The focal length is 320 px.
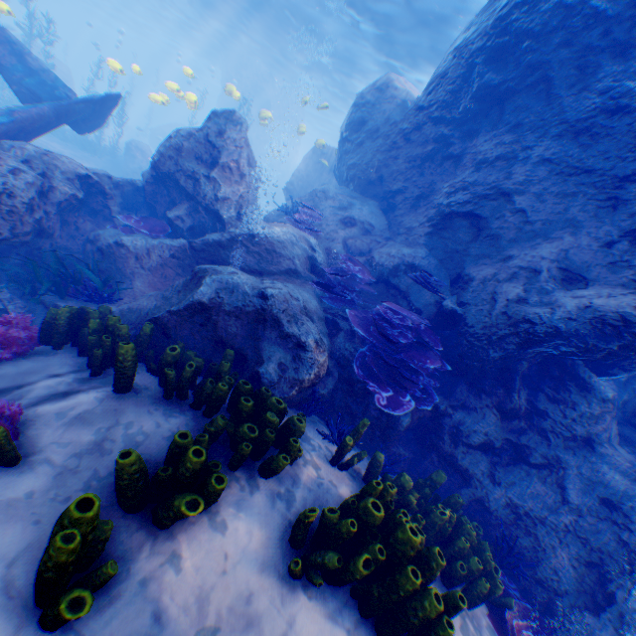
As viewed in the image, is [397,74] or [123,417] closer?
[123,417]

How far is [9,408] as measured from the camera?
9.20ft

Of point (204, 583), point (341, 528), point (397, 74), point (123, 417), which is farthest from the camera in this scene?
point (397, 74)

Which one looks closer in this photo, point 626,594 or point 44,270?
point 626,594

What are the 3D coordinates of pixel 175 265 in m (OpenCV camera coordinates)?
(-3.31, -1.21, 7.38)

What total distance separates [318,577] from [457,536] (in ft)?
6.83

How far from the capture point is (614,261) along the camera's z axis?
490 centimetres

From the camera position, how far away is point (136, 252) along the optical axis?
696cm

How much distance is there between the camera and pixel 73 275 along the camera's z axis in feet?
20.4

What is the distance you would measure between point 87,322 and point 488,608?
20.9 ft

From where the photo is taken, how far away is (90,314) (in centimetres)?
448

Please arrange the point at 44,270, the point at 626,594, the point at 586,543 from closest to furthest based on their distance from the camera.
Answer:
1. the point at 626,594
2. the point at 586,543
3. the point at 44,270

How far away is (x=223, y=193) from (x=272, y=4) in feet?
66.3

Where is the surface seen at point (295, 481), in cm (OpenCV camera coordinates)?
(-25, 179, 349)

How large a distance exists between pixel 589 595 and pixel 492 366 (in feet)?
10.3

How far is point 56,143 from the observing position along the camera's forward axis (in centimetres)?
1934

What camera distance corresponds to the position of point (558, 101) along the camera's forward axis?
5973mm

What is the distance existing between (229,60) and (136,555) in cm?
4327

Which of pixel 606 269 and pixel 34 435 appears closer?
pixel 34 435

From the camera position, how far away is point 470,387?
5.81 m

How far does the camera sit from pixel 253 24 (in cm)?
2406

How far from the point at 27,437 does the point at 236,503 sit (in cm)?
192

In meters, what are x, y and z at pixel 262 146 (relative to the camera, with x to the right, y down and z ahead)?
(-6.39, -19.86, 36.84)
